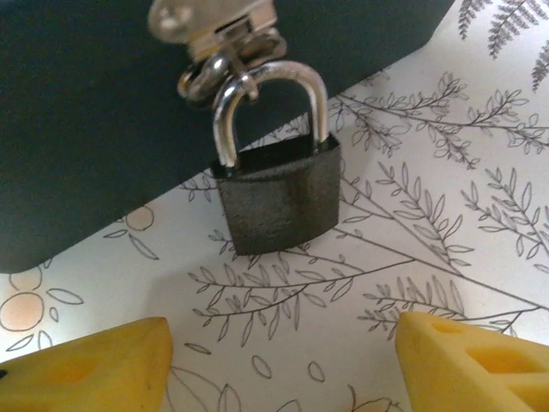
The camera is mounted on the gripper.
Prompt: In a 1x2 grid whose cells are indexed by increasing x, which cell contains the dark blue box seen at (x=85, y=129), column 1 or column 0?
Response: Column 0.

Prompt: If the dark blue box seen at (x=85, y=129) slid sideways at a constant speed, which way, right or left, would get it out of the photo later?
Response: Right.

